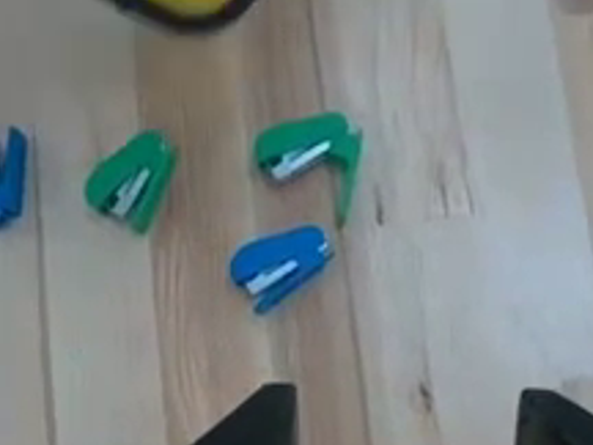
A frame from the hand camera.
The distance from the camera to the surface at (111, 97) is 37.8 centimetres.
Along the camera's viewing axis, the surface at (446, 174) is 36.0 centimetres out.
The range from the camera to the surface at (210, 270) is 35.8 centimetres.
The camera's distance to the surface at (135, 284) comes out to 35.9 centimetres.
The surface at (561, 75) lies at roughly 36.5 centimetres from the camera.
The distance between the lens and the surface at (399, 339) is 34.6 centimetres.
